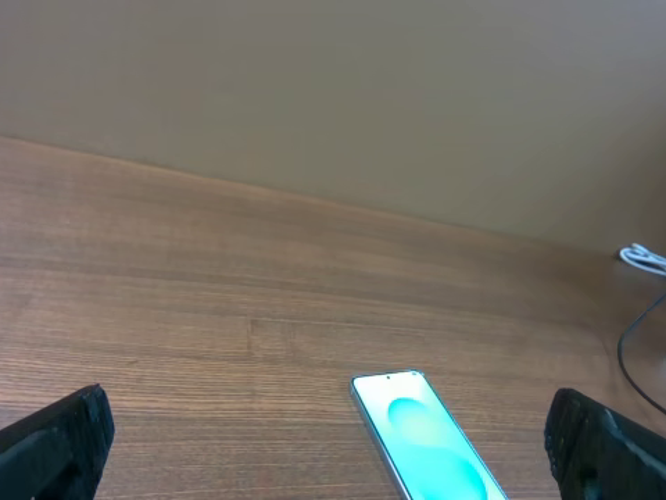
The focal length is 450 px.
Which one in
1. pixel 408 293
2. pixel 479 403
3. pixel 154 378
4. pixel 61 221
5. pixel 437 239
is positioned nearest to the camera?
pixel 154 378

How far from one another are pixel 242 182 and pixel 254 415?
38.1 centimetres

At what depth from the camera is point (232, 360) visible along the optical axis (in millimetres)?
339

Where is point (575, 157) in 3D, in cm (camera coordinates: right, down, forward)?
(38.6, -14.7, 70.9)

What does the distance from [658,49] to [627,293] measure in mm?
365

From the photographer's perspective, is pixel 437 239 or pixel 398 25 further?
pixel 437 239

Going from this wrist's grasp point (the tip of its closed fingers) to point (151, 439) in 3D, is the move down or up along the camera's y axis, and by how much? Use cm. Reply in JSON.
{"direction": "down", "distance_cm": 7.9}

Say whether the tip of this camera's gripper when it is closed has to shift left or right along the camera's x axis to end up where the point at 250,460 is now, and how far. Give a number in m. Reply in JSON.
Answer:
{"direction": "left", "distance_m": 0.050}

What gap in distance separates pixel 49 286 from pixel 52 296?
0.013 meters

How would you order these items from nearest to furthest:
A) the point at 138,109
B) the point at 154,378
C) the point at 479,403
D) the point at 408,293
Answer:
the point at 154,378, the point at 479,403, the point at 408,293, the point at 138,109

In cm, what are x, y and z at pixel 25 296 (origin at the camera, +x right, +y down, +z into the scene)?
(-22.6, 3.4, 33.0)

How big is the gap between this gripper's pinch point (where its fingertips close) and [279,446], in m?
0.217

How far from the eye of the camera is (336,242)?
1.806 feet

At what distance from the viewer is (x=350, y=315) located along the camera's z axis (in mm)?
432

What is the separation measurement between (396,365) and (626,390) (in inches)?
10.65

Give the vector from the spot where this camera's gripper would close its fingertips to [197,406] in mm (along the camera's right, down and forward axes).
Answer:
(-89, 69, 200)

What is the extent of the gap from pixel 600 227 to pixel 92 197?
2.644ft

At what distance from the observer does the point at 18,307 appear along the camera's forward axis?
319mm

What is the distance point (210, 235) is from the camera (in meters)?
0.479

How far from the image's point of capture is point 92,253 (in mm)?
394

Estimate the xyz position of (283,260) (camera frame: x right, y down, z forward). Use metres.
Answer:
(-0.052, 0.011, 0.480)

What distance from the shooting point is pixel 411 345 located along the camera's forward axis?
1.380 feet

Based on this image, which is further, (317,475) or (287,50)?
(287,50)

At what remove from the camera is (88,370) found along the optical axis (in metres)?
0.293

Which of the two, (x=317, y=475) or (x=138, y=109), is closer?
(x=317, y=475)

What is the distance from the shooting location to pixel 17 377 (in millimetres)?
274

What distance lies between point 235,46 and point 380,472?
0.472 m
